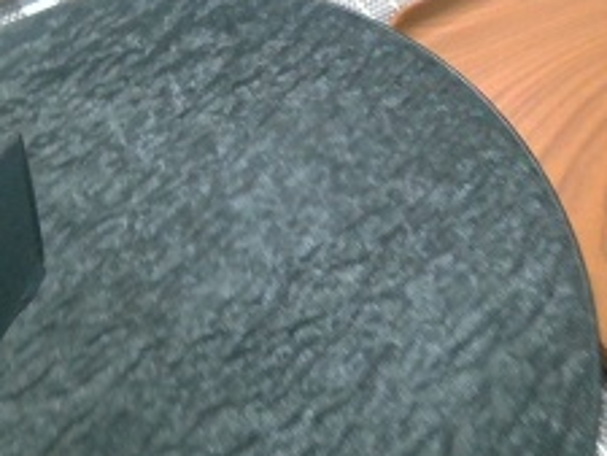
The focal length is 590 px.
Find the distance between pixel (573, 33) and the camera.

23.3 centimeters

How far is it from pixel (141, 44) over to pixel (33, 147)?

4.7 centimeters

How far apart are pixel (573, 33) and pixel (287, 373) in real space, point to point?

18.0 centimeters

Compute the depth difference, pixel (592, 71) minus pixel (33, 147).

6.0 centimeters

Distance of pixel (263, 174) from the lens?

17.7 centimeters

